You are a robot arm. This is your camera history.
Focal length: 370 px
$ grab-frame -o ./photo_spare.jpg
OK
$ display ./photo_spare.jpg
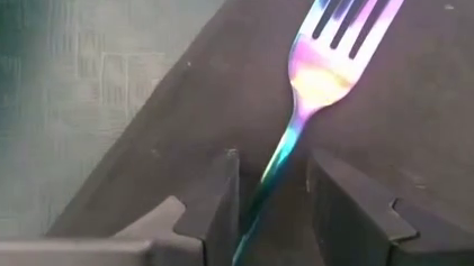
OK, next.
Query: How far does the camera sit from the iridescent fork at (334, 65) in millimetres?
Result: 112 mm
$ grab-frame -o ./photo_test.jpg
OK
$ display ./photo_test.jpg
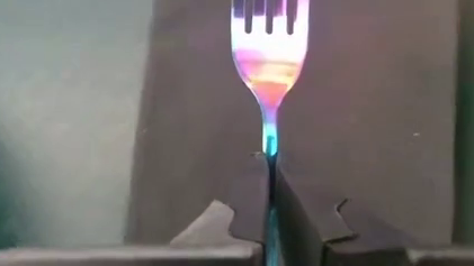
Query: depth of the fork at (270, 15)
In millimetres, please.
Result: 106 mm
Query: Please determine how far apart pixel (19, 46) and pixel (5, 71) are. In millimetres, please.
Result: 12 mm
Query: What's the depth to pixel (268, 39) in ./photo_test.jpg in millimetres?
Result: 106 mm
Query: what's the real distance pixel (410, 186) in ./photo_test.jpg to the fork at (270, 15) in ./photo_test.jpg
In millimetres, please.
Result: 81 mm
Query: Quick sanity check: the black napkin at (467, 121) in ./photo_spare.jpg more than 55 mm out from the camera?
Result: Yes
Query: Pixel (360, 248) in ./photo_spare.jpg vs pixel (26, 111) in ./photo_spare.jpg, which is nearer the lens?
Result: Pixel (360, 248) in ./photo_spare.jpg
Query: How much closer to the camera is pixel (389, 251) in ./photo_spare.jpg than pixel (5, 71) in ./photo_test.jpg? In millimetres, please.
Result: 89 mm
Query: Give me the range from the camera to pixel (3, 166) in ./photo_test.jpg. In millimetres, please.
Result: 149 mm
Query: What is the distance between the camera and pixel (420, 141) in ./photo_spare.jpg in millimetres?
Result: 110 mm
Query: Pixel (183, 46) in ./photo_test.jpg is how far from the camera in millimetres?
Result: 141 mm
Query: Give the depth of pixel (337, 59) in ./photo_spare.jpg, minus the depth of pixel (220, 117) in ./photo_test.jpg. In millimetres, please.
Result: -27 mm
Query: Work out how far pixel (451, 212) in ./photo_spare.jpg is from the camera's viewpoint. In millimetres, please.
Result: 110 mm
